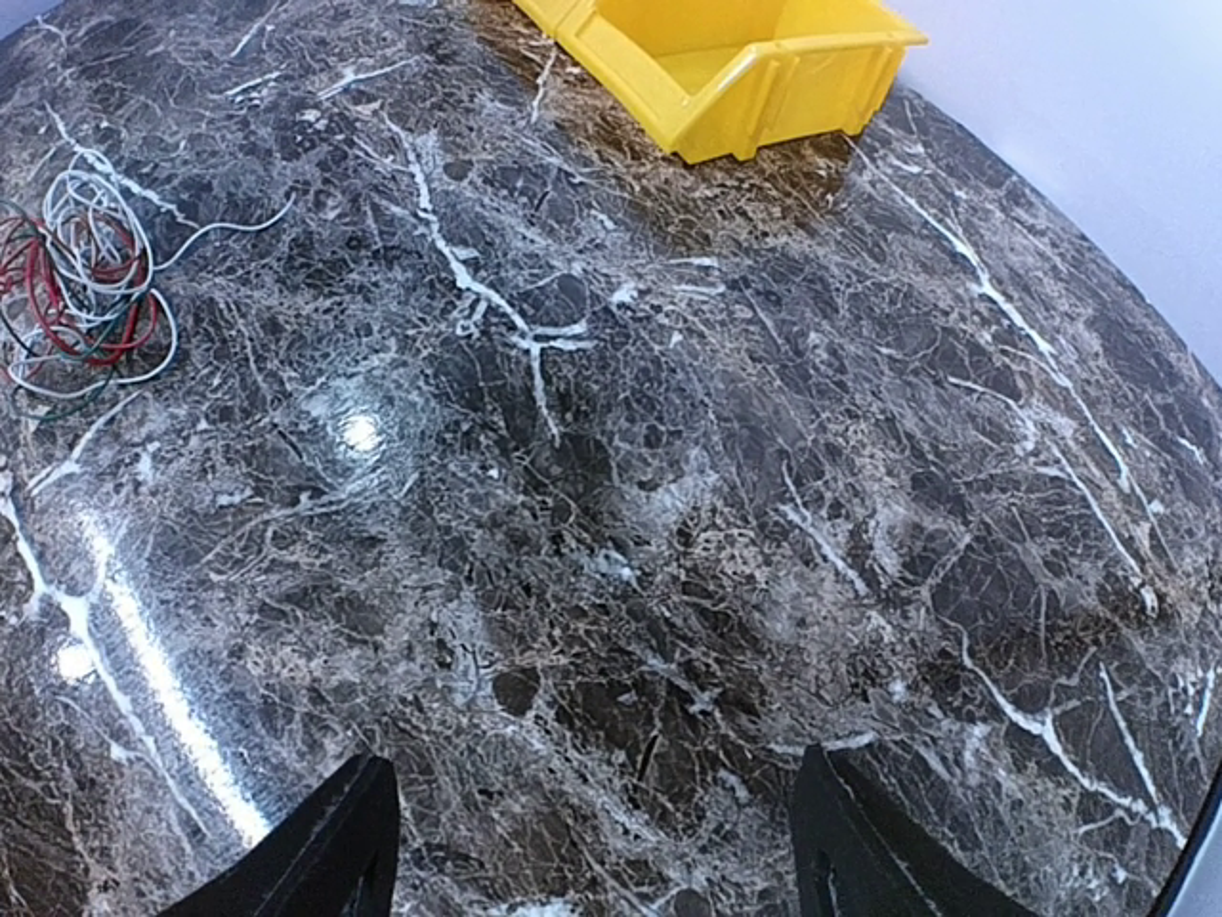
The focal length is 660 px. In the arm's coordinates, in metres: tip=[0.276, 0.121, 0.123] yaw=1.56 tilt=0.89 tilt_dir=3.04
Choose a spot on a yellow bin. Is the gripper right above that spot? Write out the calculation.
Yellow bin: at (722, 77)
Spot straight below the gripper: (556, 769)
Offset right in the image ≈ 0.064 m
Offset up in the image ≈ 0.277 m
Image right, in the arm's axes = (cos(yaw), sin(yaw)) = (cos(1.56), sin(1.56)) = (0.011, 1.000)
Image up, in the arm's axes = (-sin(yaw), cos(yaw)) = (-1.000, 0.011)
Move = offset right · image right + offset up · image up = 0.064 · (0.011, 1.000) + 0.277 · (-1.000, 0.011) = (-0.276, 0.067) m
New position = tip + move = (0.276, 0.121) + (-0.276, 0.067) = (0.000, 0.188) m
Length of the move = √((-0.276)² + 0.067²) = 0.284 m
Lined up (within 0.02 m)? 0.284 ≥ 0.02, so no
